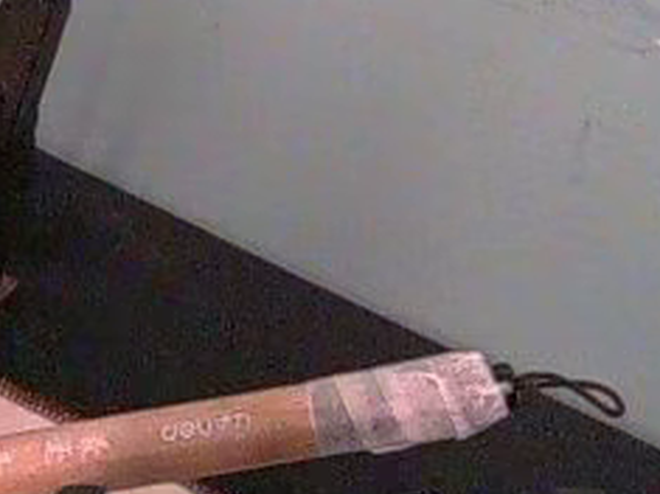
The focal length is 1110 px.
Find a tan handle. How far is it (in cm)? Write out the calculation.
Pixel: (439, 397)
Edge pixels: (177, 405), (190, 477)
Apparent size = √((190 − 177)² + (477 − 405)²) = 73 px
Actual size ≈ 1.3 cm
Distance from the camera = focal length × actual size ÷ apparent size = 1110 × 1.3 ÷ 73 = 19.8 cm
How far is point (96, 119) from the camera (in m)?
0.486
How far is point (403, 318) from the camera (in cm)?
47.7
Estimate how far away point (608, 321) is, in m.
0.454
